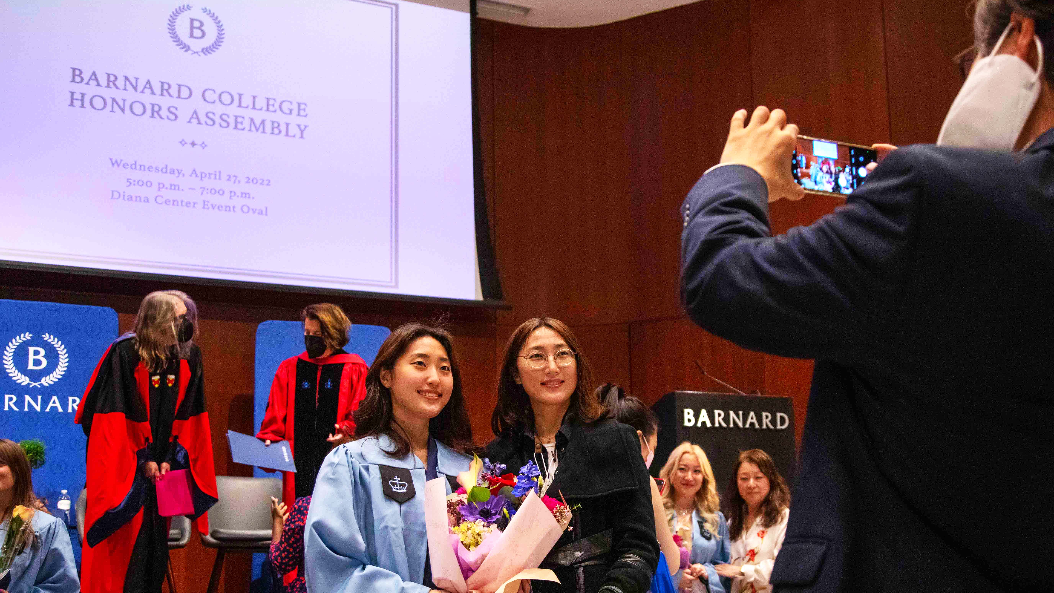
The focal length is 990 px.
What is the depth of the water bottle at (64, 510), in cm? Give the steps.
Opposite edges: (66, 490), (65, 524)
Actual size ≈ 20.1 cm
Size in pixels = sqrt((66 - 65)^2 + (524 - 490)^2) = 34 px
Depth = focal length * actual size / size in pixels = 990 * 20.1 / 34 = 585.3 cm
